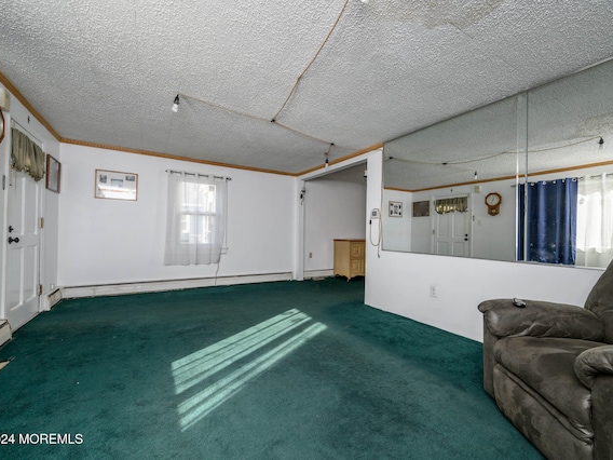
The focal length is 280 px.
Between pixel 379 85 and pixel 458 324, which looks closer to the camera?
pixel 379 85

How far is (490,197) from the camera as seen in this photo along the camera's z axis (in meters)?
2.80

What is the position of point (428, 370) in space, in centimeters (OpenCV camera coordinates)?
(94, 107, 212)

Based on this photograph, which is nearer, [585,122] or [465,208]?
[585,122]

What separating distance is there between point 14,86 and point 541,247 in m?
5.02

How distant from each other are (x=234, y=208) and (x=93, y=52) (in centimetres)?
357

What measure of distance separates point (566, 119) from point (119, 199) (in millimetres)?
5730

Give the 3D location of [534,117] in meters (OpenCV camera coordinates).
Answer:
(2.04, -1.00, 2.43)

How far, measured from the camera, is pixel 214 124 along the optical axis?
11.5 feet

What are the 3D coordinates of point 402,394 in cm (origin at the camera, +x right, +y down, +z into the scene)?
(62, 107, 181)

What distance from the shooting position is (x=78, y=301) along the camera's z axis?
13.7 feet

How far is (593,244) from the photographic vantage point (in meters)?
2.09

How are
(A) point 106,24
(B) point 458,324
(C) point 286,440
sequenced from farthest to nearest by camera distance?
(B) point 458,324, (A) point 106,24, (C) point 286,440

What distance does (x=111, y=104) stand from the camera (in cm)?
306

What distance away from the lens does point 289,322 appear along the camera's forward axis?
3307mm

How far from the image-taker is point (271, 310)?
381 cm

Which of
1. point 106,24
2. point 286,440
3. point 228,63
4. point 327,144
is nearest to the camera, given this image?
point 286,440

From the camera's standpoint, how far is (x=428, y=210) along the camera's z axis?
3431 mm

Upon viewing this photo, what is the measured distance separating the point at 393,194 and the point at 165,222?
3769 millimetres

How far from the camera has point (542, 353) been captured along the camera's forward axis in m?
1.38

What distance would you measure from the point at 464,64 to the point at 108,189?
16.5 feet

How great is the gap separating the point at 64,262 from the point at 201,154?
100 inches
